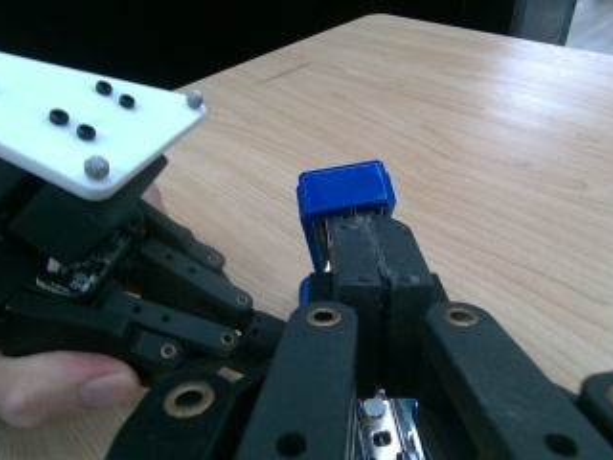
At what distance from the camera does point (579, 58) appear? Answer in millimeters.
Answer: Around 426 millimeters
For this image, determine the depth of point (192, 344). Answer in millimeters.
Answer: Around 151 millimeters
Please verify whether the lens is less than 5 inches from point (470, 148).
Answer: No
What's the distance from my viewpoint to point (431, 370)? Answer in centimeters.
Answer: Around 6.9 centimeters
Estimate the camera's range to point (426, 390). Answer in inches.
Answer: Around 2.8 inches
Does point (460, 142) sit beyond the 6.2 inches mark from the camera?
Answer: Yes
